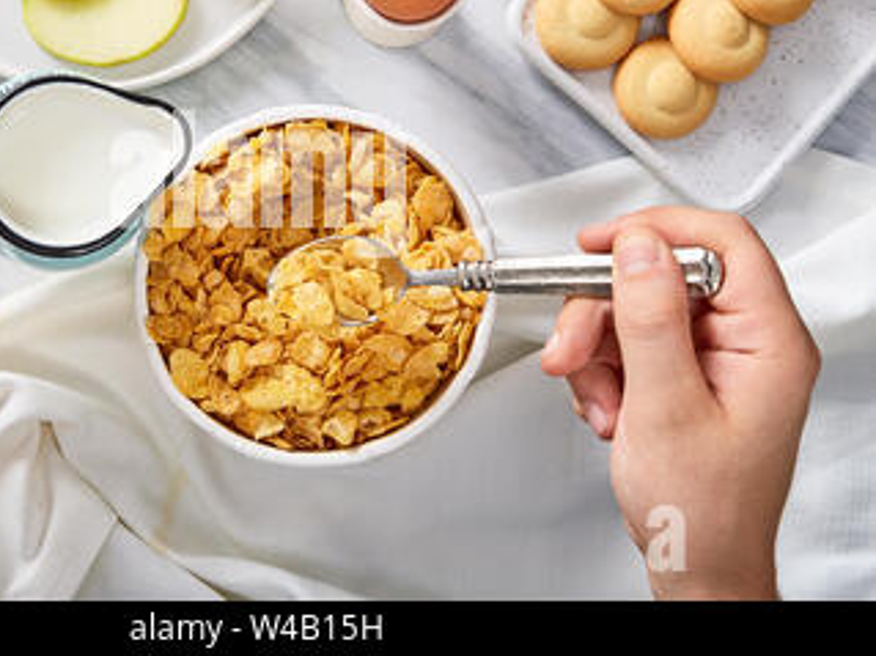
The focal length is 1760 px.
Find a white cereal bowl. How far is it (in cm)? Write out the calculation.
Location: (443, 393)
Endpoints: (284, 465), (380, 116)
Apparent size = √((380 - 284)² + (465 - 116)²) = 362 px
Physical size ≈ 13.6 cm
Distance from the camera = focal length × physical size / apparent size = 1760 × 13.6 / 362 = 66.1 cm
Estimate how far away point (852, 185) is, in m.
0.74
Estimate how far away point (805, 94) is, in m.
0.74
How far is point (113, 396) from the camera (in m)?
0.73
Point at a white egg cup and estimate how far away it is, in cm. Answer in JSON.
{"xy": [380, 20], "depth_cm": 71.5}
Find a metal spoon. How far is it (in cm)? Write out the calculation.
Location: (514, 275)
Endpoints: (273, 270), (718, 275)
Apparent size = √((718 - 273)² + (275 - 270)²) = 445 px
Physical size ≈ 15.9 cm
Distance from the camera = focal length × physical size / apparent size = 1760 × 15.9 / 445 = 62.9 cm
